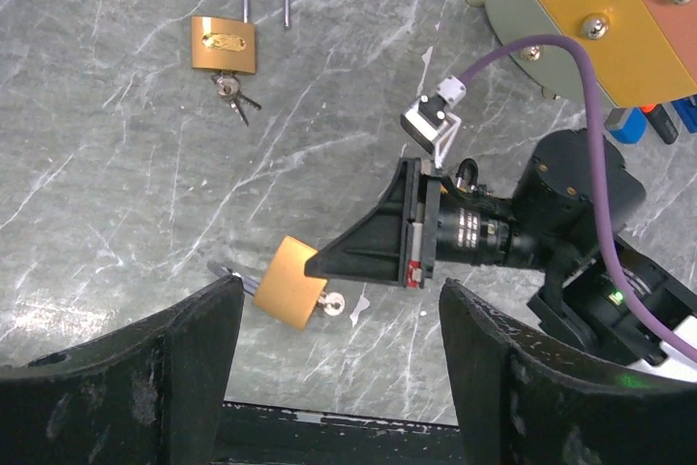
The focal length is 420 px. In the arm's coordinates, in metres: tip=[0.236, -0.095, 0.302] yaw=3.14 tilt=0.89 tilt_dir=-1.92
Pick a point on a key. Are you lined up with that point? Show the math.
Key: pixel (227, 81)
Where the gripper would land if lowered straight down: (238, 231)
Gap right in the image ≈ -0.012 m
Gap up in the image ≈ 0.144 m
Image right, in the arm's axes = (cos(yaw), sin(yaw)) = (cos(3.14), sin(3.14)) = (-1.000, 0.002)
Image up, in the arm's axes = (-sin(yaw), cos(yaw)) = (-0.002, -1.000)
Move = gap right * image right + gap up * image up = -0.012 * (-1.000, 0.002) + 0.144 * (-0.002, -1.000) = (0.012, -0.144) m
Goal = tip + move = (0.236, -0.095) + (0.012, -0.144) = (0.248, -0.239) m
Length of the move = sqrt(0.012^2 + (-0.144)^2) = 0.144 m
Lined up (within 0.02 m)? 0.144 >= 0.02, so no
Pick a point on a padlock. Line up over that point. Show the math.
Padlock: pixel (224, 38)
Where the gripper would land if lowered straight down: (238, 231)
Gap right in the image ≈ -0.015 m
Gap up in the image ≈ 0.181 m
Image right, in the arm's axes = (cos(yaw), sin(yaw)) = (cos(3.14), sin(3.14)) = (-1.000, 0.002)
Image up, in the arm's axes = (-sin(yaw), cos(yaw)) = (-0.002, -1.000)
Move = gap right * image right + gap up * image up = -0.015 * (-1.000, 0.002) + 0.181 * (-0.002, -1.000) = (0.015, -0.181) m
Goal = tip + move = (0.236, -0.095) + (0.015, -0.181) = (0.251, -0.276) m
Length of the move = sqrt(0.015^2 + (-0.181)^2) = 0.182 m
Lined up already (within 0.02 m)? 0.182 >= 0.02, so no
